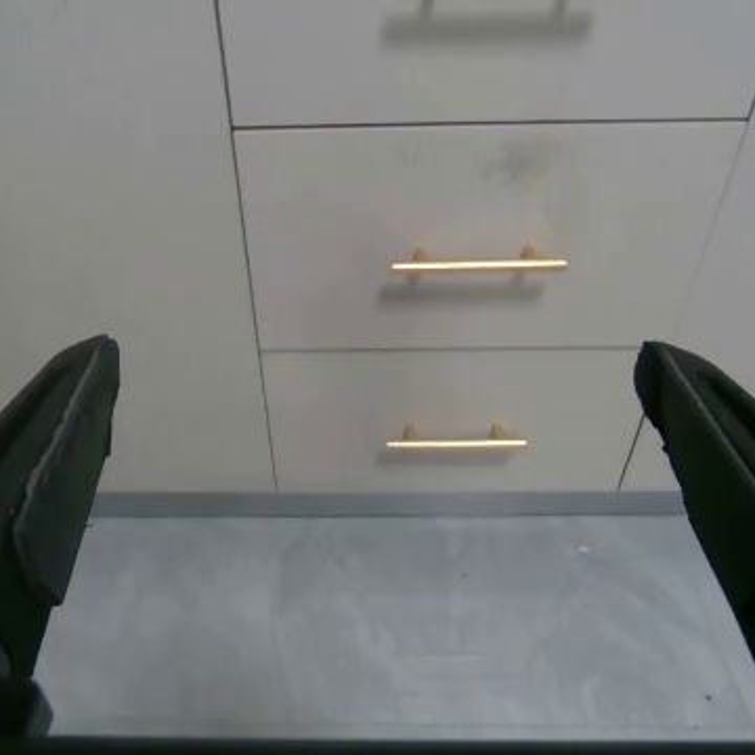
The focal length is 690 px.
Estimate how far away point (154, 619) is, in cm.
78.6
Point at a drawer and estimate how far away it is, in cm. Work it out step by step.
Position in the image: (594, 191)
Edges: (247, 239), (706, 233)
Apparent size = √((706 − 247)² + (239 − 233)²) = 459 px
Actual size ≈ 42.9 cm
Distance = focal length × actual size / apparent size = 690 × 42.9 / 459 = 64.5 cm
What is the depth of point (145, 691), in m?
0.724
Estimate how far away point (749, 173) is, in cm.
60.2
